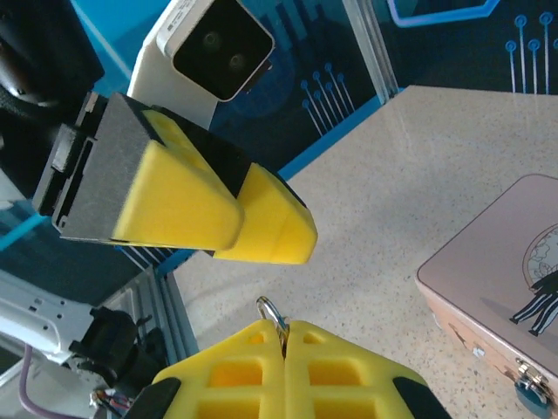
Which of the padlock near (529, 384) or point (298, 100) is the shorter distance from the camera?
The padlock near (529, 384)

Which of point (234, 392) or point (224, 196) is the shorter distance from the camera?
Point (234, 392)

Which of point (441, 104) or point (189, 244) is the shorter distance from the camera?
Point (189, 244)

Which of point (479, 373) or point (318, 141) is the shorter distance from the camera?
Point (479, 373)

